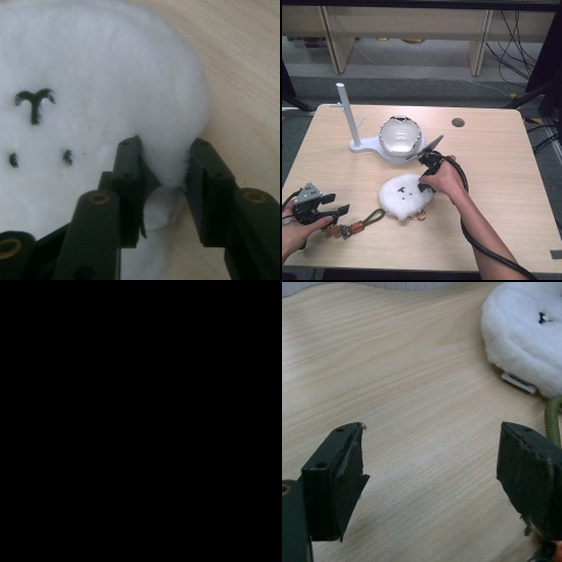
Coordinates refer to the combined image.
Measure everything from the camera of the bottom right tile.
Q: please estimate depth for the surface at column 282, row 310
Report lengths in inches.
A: Around 8 inches.
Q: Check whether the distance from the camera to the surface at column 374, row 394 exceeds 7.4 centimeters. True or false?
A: true
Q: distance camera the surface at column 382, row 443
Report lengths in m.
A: About 0.14 meters from the camera.
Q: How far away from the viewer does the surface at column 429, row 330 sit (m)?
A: About 0.21 meters from the camera.
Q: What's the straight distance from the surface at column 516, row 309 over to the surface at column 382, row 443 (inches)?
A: approx 6 inches
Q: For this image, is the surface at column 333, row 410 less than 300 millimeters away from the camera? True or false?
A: true
